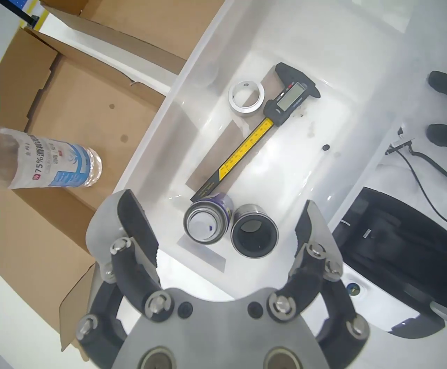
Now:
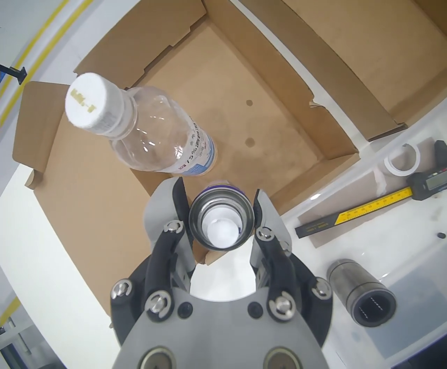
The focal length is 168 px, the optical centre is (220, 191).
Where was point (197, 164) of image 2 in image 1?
[61, 171]
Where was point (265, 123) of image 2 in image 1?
[130, 118]
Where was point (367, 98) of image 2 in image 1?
[173, 58]
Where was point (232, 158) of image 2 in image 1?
[116, 159]
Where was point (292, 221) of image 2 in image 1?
[184, 192]
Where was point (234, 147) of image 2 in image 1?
[114, 148]
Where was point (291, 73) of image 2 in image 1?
[109, 68]
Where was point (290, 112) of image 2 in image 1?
[145, 100]
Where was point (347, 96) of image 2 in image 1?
[173, 67]
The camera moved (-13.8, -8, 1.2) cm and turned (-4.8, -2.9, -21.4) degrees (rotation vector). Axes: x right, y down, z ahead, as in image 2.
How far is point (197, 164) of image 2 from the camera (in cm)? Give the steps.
Match in image 1: (61, 171)
Lens distortion: too large to triangulate
Depth by eye: about 19.1 cm
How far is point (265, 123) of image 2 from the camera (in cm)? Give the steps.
Match in image 1: (130, 118)
Lens distortion: small
Without the rotation = (130, 118) rotated by (4.8, 2.9, 21.4) degrees = (172, 75)
Parallax in x = 172 - 265 = -93 px
Pixels from centre = 172 - 220 = -48 px
Depth = (focal length * move right - pixels from centre * move ahead) / parallax = (168 * (-13.8) - (-48) * 1.2) / (-93) = (-2318.4 - (-57.6)) / (-93) = -2260.8 / (-93) = 24.3 cm
